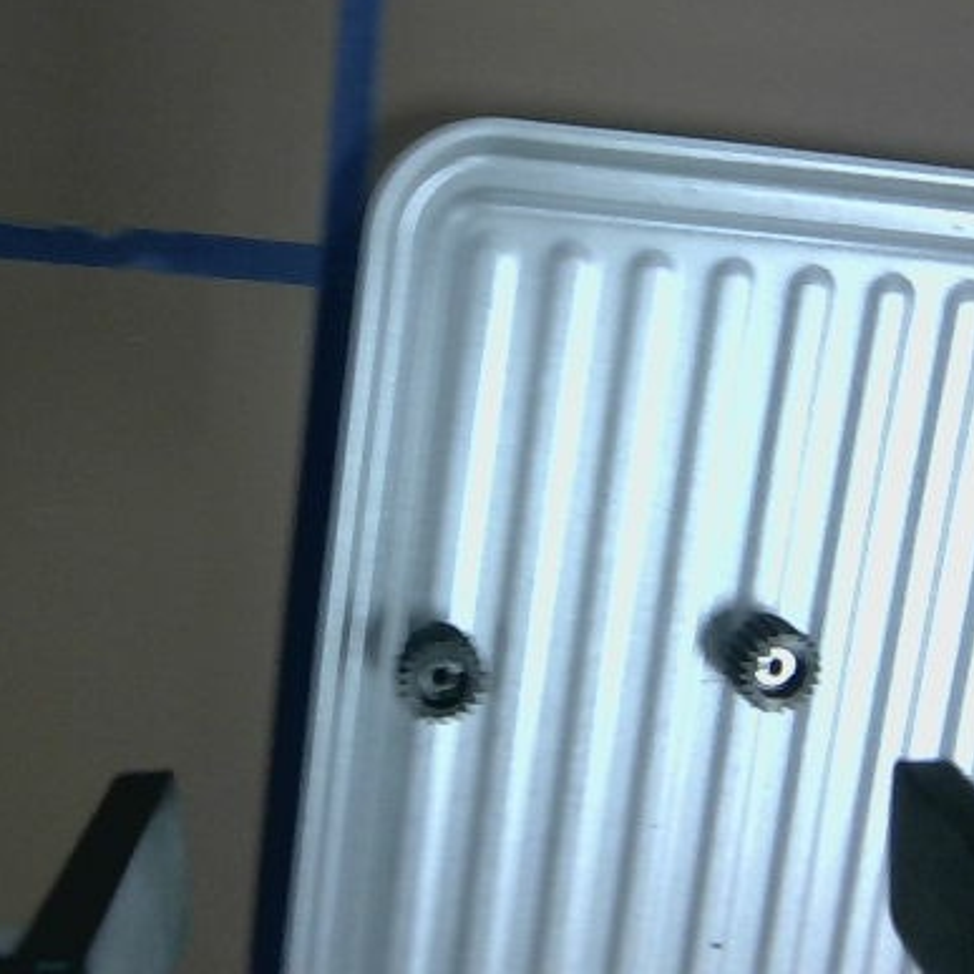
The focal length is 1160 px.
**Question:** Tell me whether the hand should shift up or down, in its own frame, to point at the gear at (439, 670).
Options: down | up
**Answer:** down

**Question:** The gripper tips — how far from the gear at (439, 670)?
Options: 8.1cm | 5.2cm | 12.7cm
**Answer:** 12.7cm

